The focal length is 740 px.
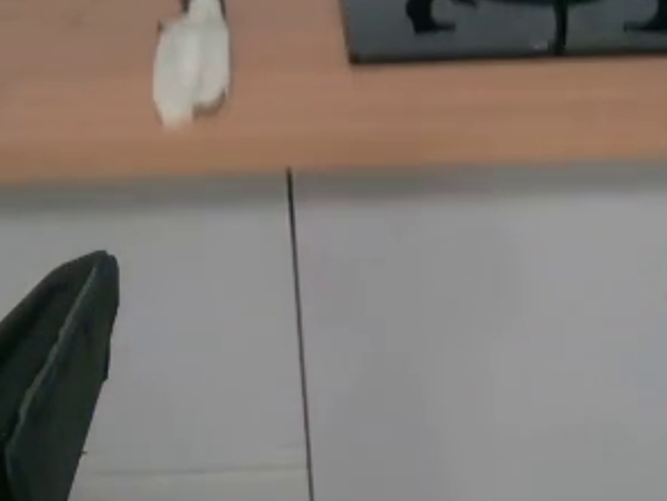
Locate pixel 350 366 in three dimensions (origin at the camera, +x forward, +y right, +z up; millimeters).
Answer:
(479, 11, -76)

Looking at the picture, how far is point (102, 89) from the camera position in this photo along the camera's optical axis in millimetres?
402

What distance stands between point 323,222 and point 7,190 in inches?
6.52

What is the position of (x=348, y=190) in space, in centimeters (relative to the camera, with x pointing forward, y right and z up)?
(39.9, 0.8, 3.2)

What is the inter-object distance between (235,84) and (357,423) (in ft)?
0.807

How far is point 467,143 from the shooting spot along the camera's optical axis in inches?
14.87

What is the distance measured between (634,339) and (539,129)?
0.610 feet

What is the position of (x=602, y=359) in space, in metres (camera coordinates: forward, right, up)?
(0.492, 0.182, -0.074)

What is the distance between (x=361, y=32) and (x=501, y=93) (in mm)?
108

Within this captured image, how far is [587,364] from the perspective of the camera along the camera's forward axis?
492 mm

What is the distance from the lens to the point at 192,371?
472 mm

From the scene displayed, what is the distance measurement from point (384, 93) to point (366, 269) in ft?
0.337

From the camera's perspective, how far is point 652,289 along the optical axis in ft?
1.500

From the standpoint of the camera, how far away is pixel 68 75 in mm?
418

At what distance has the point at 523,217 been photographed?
0.419 m

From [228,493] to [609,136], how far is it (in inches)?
14.49

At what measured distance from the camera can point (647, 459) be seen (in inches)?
21.97

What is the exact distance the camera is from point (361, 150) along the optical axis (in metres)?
0.377
